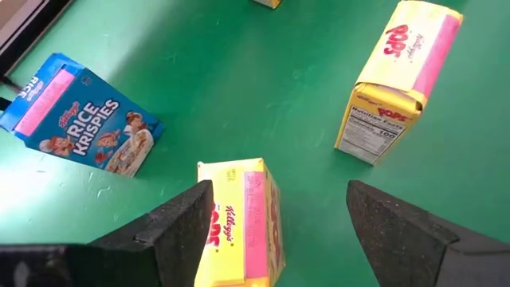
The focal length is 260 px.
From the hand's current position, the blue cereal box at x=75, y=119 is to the left.
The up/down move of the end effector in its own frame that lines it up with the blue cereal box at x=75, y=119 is 0.4 cm up.
